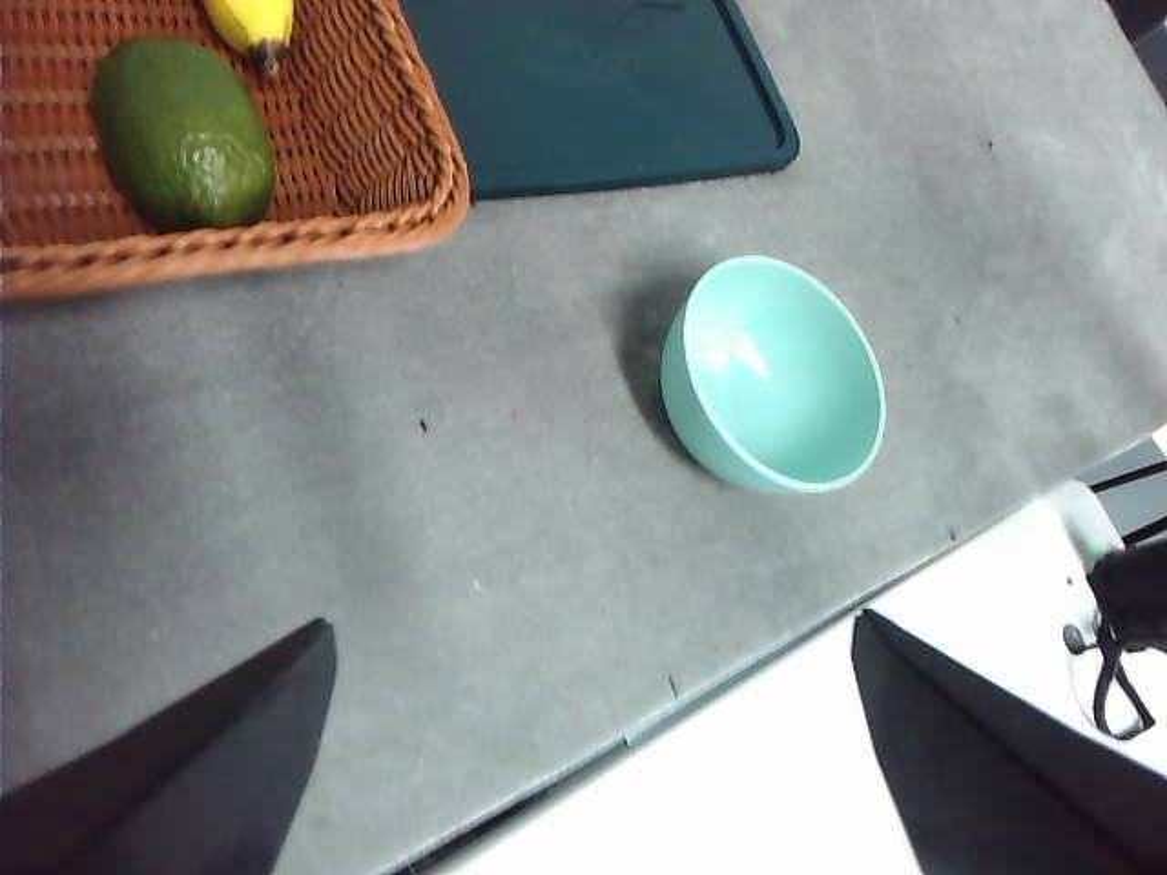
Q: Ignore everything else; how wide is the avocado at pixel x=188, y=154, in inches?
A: approximately 2.1 inches
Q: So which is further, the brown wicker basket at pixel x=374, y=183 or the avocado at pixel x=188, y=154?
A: the brown wicker basket
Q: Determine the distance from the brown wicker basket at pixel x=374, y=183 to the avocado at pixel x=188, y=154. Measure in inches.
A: approximately 3.3 inches
